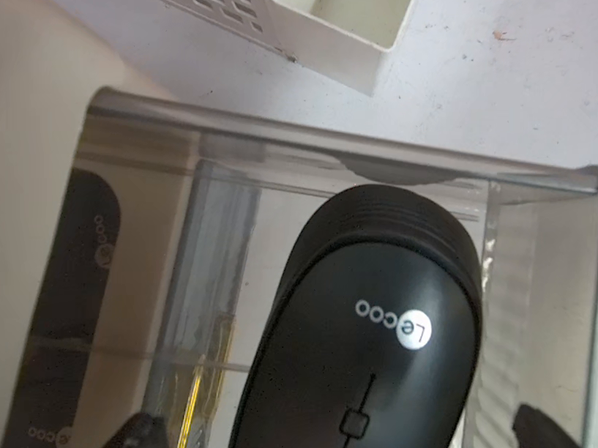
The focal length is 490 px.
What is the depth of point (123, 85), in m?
0.11
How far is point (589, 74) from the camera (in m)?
0.33
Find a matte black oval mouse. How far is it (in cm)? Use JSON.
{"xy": [359, 378], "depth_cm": 11.1}
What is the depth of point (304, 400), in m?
0.11
